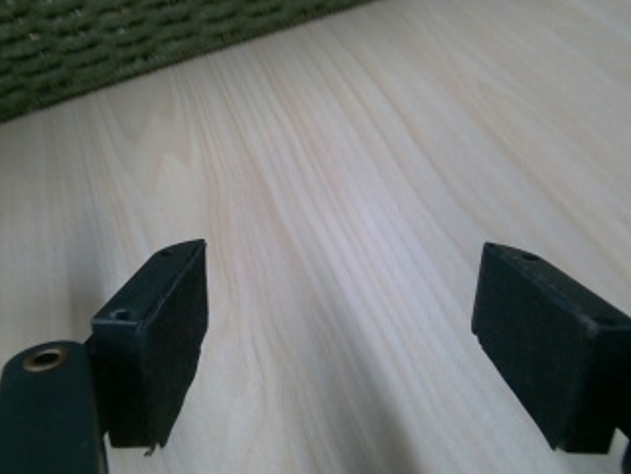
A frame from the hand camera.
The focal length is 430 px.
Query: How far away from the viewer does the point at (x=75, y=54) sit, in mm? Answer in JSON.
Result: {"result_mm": 225}
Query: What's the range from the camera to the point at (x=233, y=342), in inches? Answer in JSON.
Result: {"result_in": 6.5}
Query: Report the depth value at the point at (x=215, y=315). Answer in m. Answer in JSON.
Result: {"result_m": 0.171}
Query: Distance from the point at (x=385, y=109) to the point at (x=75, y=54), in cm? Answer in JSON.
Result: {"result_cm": 16.9}
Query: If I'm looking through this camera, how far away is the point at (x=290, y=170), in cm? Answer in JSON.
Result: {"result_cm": 20.9}
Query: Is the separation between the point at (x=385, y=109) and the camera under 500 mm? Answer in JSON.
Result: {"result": true}
